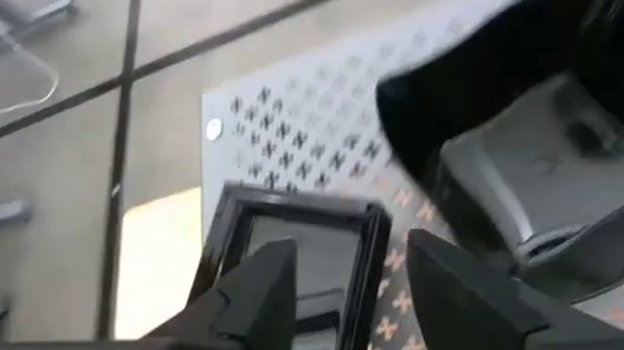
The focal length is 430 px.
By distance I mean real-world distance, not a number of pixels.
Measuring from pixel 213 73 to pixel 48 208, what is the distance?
81.5 cm

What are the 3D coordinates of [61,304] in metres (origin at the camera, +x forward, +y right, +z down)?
(1.403, -0.825, 0.427)

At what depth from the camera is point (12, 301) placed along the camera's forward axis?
148.5 cm

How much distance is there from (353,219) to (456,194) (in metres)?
0.043

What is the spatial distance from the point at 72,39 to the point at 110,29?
26.1 centimetres

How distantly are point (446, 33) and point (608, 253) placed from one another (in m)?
0.109

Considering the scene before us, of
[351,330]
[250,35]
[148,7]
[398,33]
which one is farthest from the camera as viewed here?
[148,7]

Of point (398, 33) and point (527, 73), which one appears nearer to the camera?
point (527, 73)

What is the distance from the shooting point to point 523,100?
0.534 feet

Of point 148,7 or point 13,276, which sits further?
point 148,7

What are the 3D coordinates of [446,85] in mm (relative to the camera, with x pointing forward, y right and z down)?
(151, 47, -32)

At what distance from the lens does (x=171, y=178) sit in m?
1.476

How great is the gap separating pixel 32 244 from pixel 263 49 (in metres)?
1.122

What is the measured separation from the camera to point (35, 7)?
8.137 feet

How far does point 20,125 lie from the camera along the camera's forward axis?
195.5 cm

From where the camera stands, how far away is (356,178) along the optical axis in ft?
0.599

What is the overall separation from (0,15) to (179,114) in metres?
1.513

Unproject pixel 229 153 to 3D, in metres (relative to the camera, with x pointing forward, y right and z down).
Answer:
(0.213, -0.041, -0.011)

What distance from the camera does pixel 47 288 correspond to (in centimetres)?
145.5

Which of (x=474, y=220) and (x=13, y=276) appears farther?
(x=13, y=276)

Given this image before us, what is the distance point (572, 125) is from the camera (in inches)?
6.07

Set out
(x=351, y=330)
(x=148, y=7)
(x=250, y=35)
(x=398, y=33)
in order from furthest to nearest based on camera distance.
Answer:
1. (x=148, y=7)
2. (x=250, y=35)
3. (x=398, y=33)
4. (x=351, y=330)

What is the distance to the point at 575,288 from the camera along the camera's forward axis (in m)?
0.140
